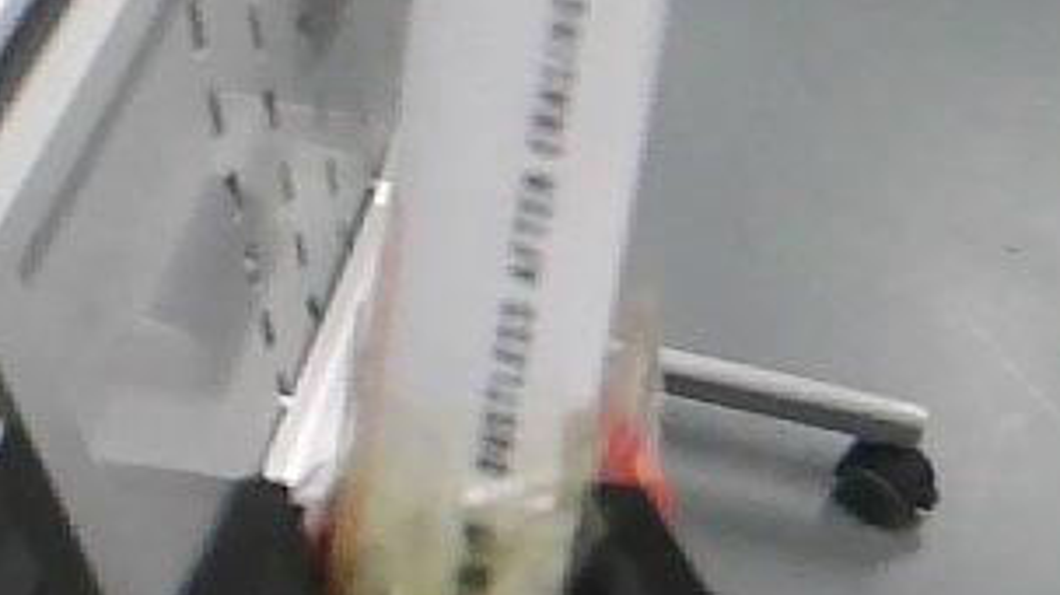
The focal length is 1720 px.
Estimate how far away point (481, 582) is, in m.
0.100
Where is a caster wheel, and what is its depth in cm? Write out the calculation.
Position in the image: (886, 484)
Edge pixels: (838, 481), (935, 493)
Size in pixels = √((935 - 838)² + (493 - 481)²) = 98 px
True size ≈ 6.3 cm
Depth = focal length × true size / size in pixels = 1720 × 6.3 / 98 = 110.6 cm
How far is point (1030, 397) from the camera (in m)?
1.228
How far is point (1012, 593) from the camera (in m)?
1.136
